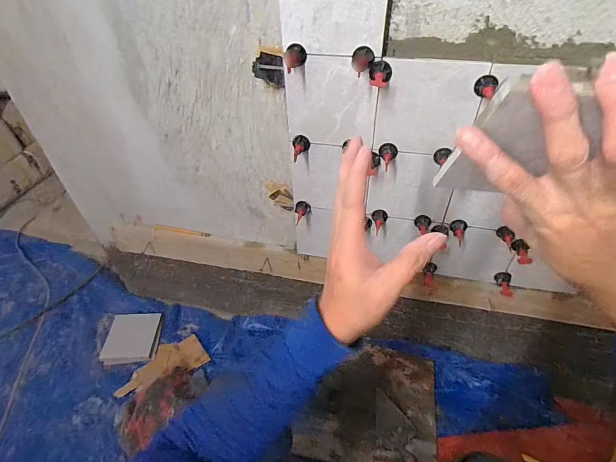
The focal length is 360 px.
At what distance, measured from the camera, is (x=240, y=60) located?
589 mm

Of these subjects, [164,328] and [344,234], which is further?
[164,328]

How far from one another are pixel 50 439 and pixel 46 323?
393 millimetres

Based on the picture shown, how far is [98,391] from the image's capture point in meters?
1.01

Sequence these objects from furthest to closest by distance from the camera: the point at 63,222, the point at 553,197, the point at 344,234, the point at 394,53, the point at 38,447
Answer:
the point at 63,222 > the point at 38,447 > the point at 394,53 > the point at 344,234 > the point at 553,197

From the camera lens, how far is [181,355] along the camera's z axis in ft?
3.58

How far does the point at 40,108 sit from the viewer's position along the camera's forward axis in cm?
75.0

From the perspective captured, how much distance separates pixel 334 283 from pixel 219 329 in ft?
3.00

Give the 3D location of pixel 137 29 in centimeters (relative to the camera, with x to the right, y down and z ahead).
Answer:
(-28.3, -33.5, 59.0)

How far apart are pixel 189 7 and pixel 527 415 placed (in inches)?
46.00

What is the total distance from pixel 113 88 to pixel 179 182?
226mm

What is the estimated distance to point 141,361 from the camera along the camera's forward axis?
1.08 m

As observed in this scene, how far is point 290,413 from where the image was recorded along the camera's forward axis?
98.5 cm

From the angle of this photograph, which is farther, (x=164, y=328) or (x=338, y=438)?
(x=164, y=328)

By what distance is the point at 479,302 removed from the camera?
82.6cm

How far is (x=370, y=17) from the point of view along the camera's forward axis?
481 millimetres

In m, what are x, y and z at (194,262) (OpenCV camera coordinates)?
(-0.321, 0.088, 1.010)

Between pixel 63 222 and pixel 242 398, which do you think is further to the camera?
pixel 63 222

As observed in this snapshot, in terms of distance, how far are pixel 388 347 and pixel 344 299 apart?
809 mm

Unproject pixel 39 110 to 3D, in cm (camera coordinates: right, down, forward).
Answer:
(-56.9, -25.5, 75.3)

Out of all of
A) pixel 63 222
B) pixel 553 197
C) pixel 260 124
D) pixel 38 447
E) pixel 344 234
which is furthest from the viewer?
pixel 63 222

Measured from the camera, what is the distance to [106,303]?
1212 millimetres

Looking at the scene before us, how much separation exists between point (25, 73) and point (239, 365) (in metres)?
0.88
